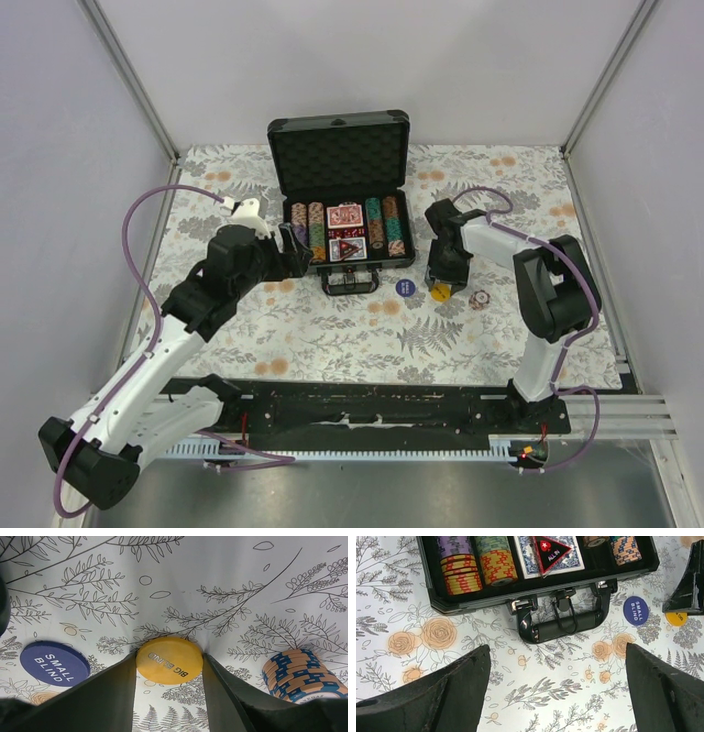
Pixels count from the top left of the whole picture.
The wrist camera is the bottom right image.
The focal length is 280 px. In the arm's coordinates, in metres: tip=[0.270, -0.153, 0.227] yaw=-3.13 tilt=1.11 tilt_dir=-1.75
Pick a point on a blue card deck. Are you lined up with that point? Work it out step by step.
Blue card deck: at (573, 560)
Spot straight below the gripper: (494, 666)
Error right in the image: about 0.096 m
Error up in the image: about 0.144 m
Image right, in the arm's axes = (cos(yaw), sin(yaw)) = (cos(-3.13), sin(-3.13)) = (-1.000, -0.012)
Image up, in the arm's axes = (-sin(yaw), cos(yaw)) = (0.012, -1.000)
Move = error right * image right + error up * image up = 0.096 * (-1.000, -0.012) + 0.144 * (0.012, -1.000) = (-0.094, -0.145) m
Target = tip + move = (0.270, -0.153) + (-0.094, -0.145) = (0.176, -0.298) m
Length of the move = sqrt((-0.094)^2 + (-0.145)^2) = 0.173 m
Lined up (within 0.02 m)? 0.173 >= 0.02, so no
